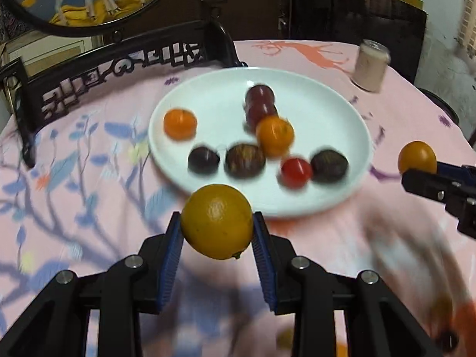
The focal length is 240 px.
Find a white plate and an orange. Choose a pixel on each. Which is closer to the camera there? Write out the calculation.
White plate: at (339, 121), depth ≈ 27.9 cm
Orange: at (217, 227), depth ≈ 10.0 cm
Comparison: 10.0 < 27.9
Answer: orange
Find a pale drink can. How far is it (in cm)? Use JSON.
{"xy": [370, 65], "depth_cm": 33.8}
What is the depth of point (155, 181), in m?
0.23
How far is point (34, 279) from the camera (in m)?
0.15
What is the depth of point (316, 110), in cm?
30.6
